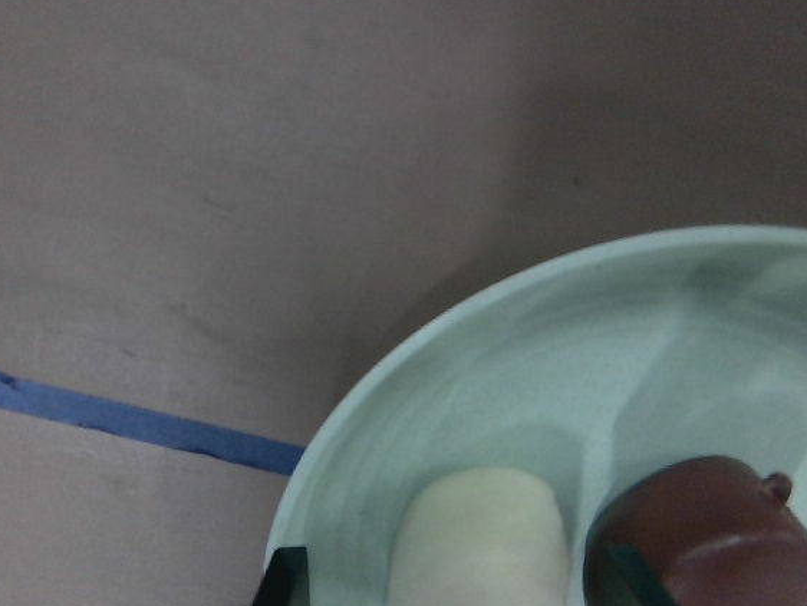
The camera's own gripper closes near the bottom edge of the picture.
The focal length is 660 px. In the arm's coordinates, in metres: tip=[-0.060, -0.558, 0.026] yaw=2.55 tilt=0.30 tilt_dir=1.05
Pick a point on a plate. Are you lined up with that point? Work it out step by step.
Plate: at (631, 356)
Where the gripper would land: (451, 576)
Error right in the picture ≈ 0.045 m
Error up in the picture ≈ 0.047 m
Picture right, in the arm's axes = (cos(yaw), sin(yaw)) = (cos(2.55), sin(2.55)) = (-0.830, 0.558)
Picture up, in the arm's axes = (-sin(yaw), cos(yaw)) = (-0.558, -0.830)
Move = error right × picture right + error up × picture up = 0.045 × (-0.830, 0.558) + 0.047 × (-0.558, -0.830) = (-0.064, -0.014) m
Target = tip + move = (-0.060, -0.558) + (-0.064, -0.014) = (-0.124, -0.572) m
Length of the move = √((-0.064)² + (-0.014)²) = 0.066 m
Lined up (within 0.02 m)? 0.066 ≥ 0.02, so no
